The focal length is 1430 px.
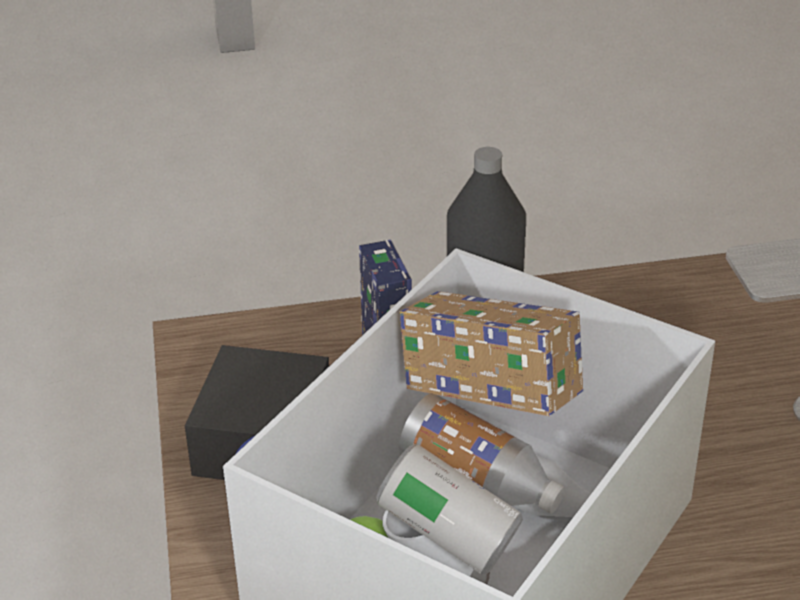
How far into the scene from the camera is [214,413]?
1554 mm

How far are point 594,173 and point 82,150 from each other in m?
1.190

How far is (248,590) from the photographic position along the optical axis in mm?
1370

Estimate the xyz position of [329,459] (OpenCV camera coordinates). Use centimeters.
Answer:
(-7.1, 16.1, 144.1)

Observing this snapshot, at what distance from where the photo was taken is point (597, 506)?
125.3cm

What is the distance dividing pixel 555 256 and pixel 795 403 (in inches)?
52.93

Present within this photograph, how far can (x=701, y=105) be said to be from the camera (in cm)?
347.1

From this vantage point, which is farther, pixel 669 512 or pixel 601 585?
pixel 669 512

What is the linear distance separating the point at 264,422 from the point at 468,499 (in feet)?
1.108

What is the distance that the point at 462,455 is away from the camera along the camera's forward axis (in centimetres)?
139.2

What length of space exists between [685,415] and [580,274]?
0.493 meters

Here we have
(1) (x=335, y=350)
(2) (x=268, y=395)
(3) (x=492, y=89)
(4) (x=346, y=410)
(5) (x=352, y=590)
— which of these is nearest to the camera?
(5) (x=352, y=590)

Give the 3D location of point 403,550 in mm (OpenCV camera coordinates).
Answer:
(3, 210, 1197)

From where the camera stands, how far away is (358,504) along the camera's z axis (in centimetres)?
153.3

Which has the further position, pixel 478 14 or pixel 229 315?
pixel 478 14

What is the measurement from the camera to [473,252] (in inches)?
61.20

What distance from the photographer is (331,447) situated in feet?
4.710
